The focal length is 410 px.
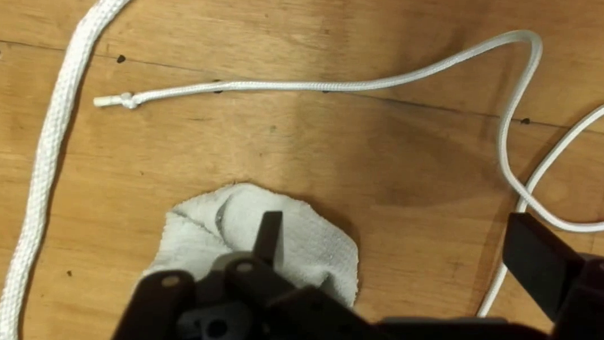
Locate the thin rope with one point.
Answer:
[276, 85]

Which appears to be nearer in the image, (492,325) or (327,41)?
(492,325)

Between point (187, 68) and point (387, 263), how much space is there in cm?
20.3

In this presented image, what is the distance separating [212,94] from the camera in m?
0.299

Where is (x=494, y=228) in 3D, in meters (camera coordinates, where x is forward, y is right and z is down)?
(0.303, 0.143, 0.043)

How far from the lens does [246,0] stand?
0.949 feet

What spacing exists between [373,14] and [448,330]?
243 millimetres

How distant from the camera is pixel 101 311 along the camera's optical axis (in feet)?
1.057

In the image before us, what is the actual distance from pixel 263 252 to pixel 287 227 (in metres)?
0.164

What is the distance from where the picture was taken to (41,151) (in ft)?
0.978

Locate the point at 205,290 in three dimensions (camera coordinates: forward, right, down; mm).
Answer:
(113, -26, 33)

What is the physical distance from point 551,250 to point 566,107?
8.24 inches

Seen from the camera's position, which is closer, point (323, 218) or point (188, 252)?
point (188, 252)

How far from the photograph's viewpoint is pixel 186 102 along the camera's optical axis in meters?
0.300

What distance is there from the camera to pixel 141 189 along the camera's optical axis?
31.0cm

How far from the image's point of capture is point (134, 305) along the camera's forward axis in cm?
9.9

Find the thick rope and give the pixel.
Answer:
[47,147]

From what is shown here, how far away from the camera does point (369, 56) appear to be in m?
0.291

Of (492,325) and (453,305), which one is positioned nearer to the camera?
(492,325)
